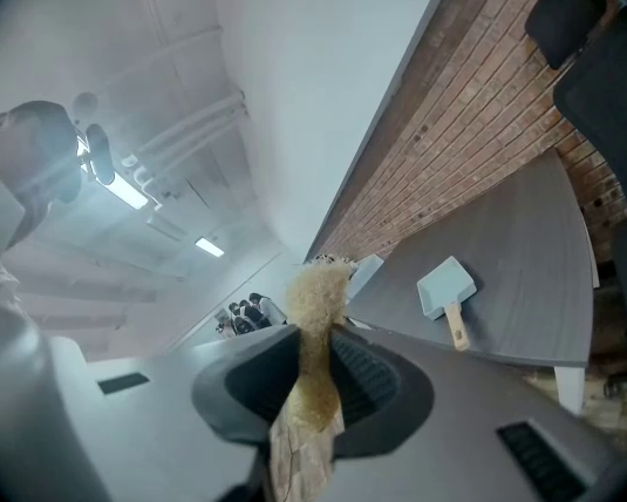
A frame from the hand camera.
Input: Please report the distance between the lens and the sponge at pixel (317,330).
[1] 0.10 m
[2] 0.19 m
Output: 1
Input: Is it pixel (217,232) or pixel (410,223) that's closer to the camera?
[1] pixel (410,223)
[2] pixel (217,232)
Output: 1
Input: Distance from the sponge at pixel (317,330) to pixel (410,223)?
[1] 4.60 m
[2] 8.58 m
[3] 1.32 m
[4] 2.47 m
Output: 3
Input: Depth to pixel (249,176), please.
[1] 1.83 m
[2] 1.19 m
[3] 2.81 m
[4] 0.77 m
Output: 3
Input: Which is at a greater distance from the camera, pixel (457,266) or pixel (298,138)?
[1] pixel (298,138)
[2] pixel (457,266)
Output: 1
Input: Range to pixel (212,303)?
[1] 4.20 m
[2] 6.43 m
[3] 2.75 m
Output: 1
